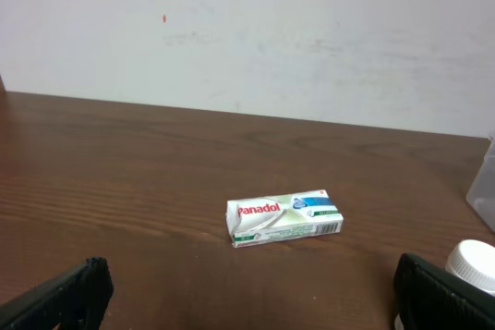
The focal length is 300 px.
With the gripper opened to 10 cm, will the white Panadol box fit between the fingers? Yes
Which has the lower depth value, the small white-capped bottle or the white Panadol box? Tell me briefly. Looks like the small white-capped bottle.
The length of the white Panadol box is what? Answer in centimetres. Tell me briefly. 12.5 cm.
